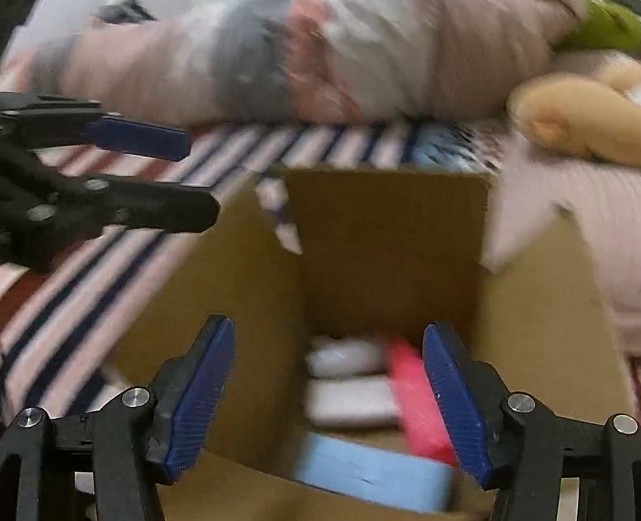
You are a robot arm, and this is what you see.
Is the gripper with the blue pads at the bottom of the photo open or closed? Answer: It is open.
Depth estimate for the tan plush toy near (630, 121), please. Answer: 0.307m.
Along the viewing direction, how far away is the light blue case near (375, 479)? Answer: 0.168m.
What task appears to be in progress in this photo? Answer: The gripper appears to be reaching into a container to pick up or place items.
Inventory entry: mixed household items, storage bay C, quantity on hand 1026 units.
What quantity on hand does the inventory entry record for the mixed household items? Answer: The entry records a quantity of 1026 units.
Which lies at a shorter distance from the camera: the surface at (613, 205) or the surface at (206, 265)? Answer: The surface at (206, 265).
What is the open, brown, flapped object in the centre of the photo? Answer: It is an open cardboard box.
